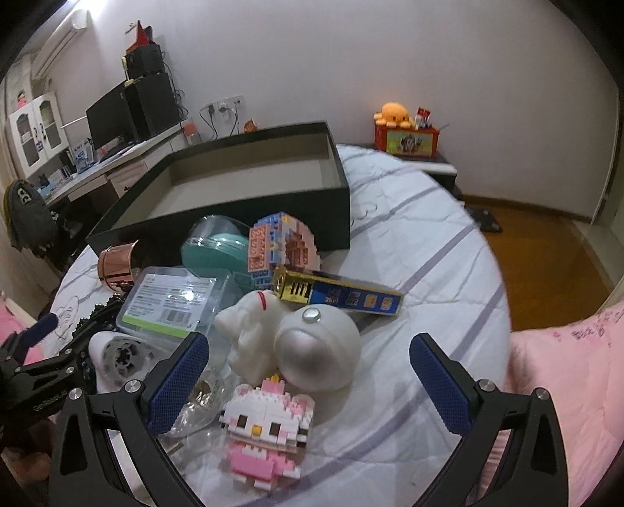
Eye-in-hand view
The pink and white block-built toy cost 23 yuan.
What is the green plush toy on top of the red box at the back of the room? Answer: The plush toy on the red box is orange, not green.
is the silver-white dome at x=316, y=351 thinner than 6.2 centimeters across
(Y/N) Answer: Y
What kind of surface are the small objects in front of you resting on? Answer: A table with a white, striped cover
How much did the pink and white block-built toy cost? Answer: 23 yuan
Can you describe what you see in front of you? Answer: You are facing a cluttered table with a white striped cover, holding a large black-edged open box, clear plastic containers, a pearly round object and some block-built toys. Behind it are a desk with a monitor and speakers, a pale wall, and an orange plush toy on a red box. A pink cushion-like item sits at the right, and your black gripper jaws with blue pads are in the foreground.
